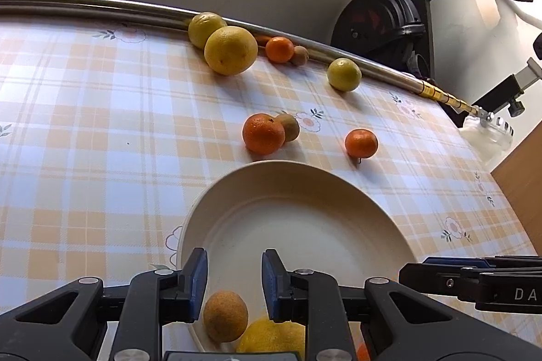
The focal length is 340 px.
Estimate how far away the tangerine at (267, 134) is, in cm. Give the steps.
Actual size ≈ 3.7 cm
Edge pixels: (242, 134), (284, 134)
Size in pixels = 284 - 242 = 42 px
Depth = focal length × actual size / size in pixels = 340 × 3.7 / 42 = 30.0 cm
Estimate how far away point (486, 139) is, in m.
0.694
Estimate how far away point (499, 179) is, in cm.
51.9
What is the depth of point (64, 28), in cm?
33.6
